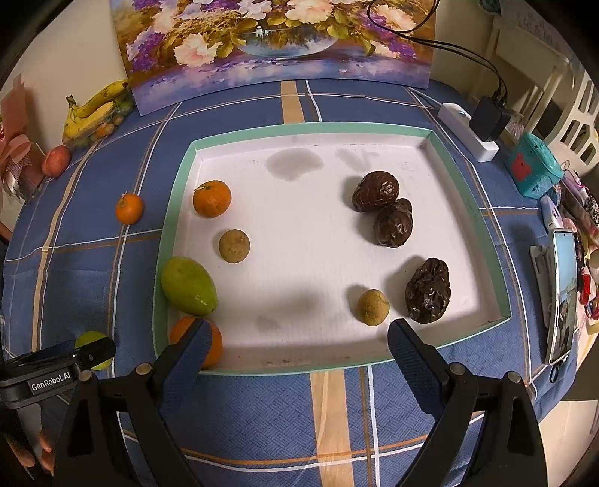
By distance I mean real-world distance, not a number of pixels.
* **the point at column 453, row 223 to the point at column 306, row 153 straight line:** 17.5cm.
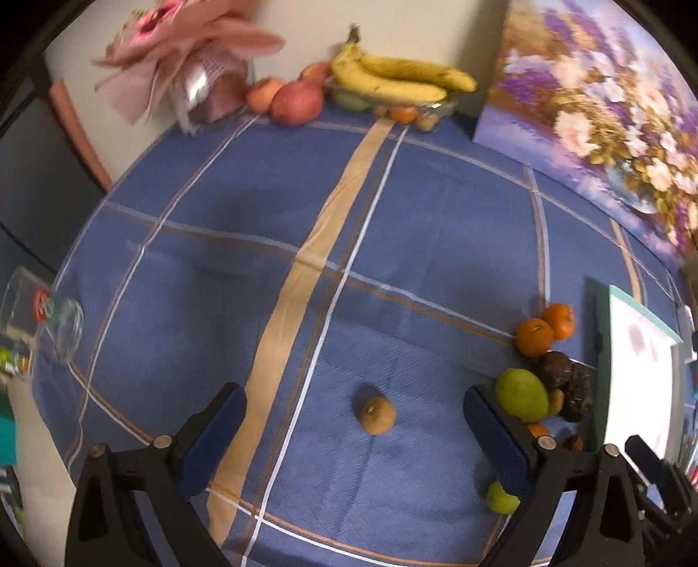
* **the point at column 254, row 439 to the point at column 329, row 128 straight line:** 37.4cm.
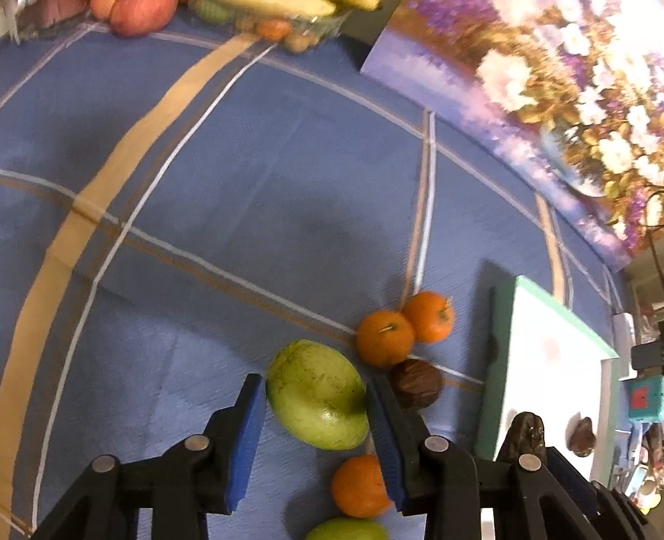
* **the point at column 226, row 228 to the point at column 522, row 220 straight line:** 32.5cm.
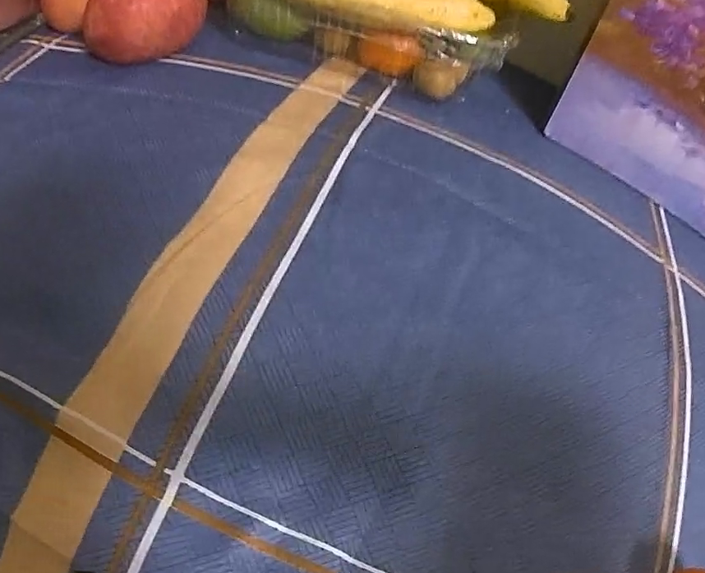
* **the point at column 696, row 543 to the point at column 449, row 131 straight line:** 24.9cm.
